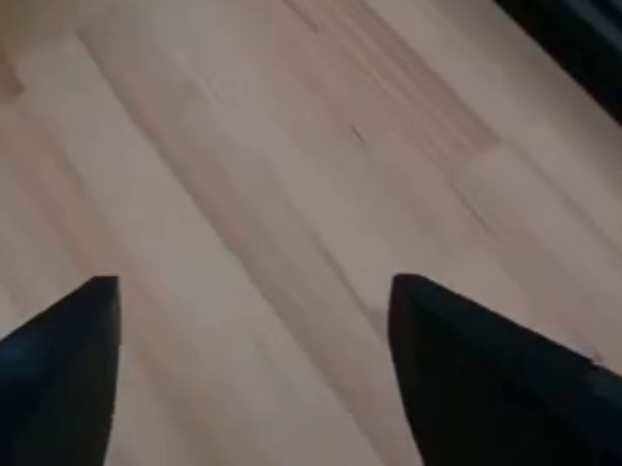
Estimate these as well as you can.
How far away does the point at (x=551, y=335) sit from the point where this was shot (cm)? 21.1 cm
What distance is the point at (x=303, y=158) from the camera at (cm)? 21.6 cm
Compute the depth of the point at (x=610, y=419) in camera coordinates. In cm, please. 6.9 cm
Please tell me the depth of the point at (x=607, y=363) as seen from the camera. In cm, please. 21.2 cm
What depth does the camera see the point at (x=72, y=31) at (cm)? 21.6 cm
I want to know how far the point at (x=20, y=229) is from the camera. In cm, please. 18.6 cm
Range to the point at (x=11, y=404) (cm)? 6.3 cm
